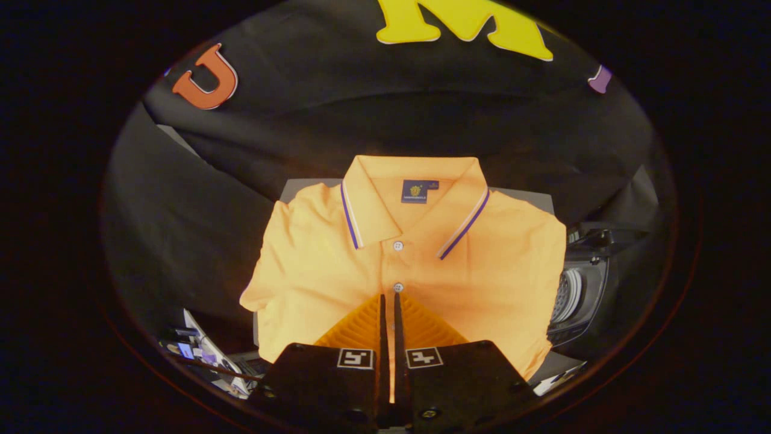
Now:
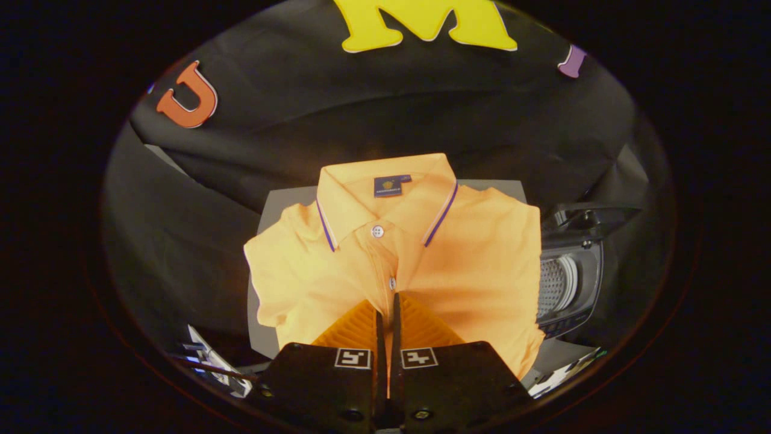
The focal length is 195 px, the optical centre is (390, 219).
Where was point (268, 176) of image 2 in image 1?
[283, 162]
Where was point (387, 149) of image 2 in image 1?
[409, 145]
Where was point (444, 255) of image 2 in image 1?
[464, 261]
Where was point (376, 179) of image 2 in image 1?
[405, 182]
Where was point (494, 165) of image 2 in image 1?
[512, 171]
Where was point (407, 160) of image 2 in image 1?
[438, 163]
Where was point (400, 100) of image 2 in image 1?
[428, 97]
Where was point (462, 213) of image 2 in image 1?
[490, 222]
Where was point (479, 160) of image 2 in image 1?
[498, 164]
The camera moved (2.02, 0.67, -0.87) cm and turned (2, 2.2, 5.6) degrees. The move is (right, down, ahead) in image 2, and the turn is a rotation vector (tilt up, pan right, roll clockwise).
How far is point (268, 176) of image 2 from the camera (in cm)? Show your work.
Match in image 1: (283, 162)
Lens distortion: too large to triangulate
Depth by eye ≈ 61.2 cm
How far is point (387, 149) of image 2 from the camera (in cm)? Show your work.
Match in image 1: (409, 145)
Lens distortion: too large to triangulate
Depth by eye ≈ 56.8 cm
